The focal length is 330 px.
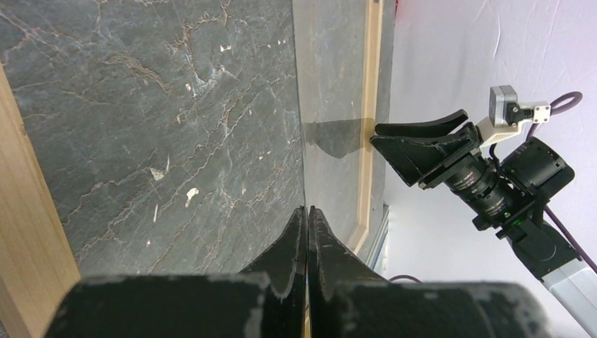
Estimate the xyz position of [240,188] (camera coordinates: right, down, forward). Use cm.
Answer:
(-3.5, 1.2, 20.6)

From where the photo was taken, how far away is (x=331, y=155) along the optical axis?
13.74 inches

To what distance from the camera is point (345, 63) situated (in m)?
0.348

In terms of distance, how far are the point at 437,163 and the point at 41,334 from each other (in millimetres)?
393

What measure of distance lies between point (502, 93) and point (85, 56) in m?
0.409

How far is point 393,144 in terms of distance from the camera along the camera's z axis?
1.391 feet

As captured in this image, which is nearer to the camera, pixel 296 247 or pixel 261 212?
pixel 296 247

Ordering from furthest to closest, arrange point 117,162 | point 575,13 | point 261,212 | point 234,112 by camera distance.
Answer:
1. point 575,13
2. point 261,212
3. point 234,112
4. point 117,162

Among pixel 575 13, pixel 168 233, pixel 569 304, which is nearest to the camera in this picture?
pixel 168 233

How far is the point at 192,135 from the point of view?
163 mm

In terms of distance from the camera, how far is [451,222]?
2.401ft

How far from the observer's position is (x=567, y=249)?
1.285 feet

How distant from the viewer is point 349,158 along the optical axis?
1.364 ft

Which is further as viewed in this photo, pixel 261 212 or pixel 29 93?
pixel 261 212

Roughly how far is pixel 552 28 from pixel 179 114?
0.599 meters

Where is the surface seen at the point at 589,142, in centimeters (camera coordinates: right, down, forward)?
(49.6, -4.6, 54.1)

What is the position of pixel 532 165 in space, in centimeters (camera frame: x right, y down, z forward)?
(29.0, -0.4, 39.6)

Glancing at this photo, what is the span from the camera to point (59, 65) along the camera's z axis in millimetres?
106

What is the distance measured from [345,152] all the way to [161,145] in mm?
276

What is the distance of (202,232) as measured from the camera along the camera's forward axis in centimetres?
18.0

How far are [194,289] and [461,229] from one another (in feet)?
2.617

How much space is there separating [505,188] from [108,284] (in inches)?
18.51

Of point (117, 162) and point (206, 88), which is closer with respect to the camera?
point (117, 162)
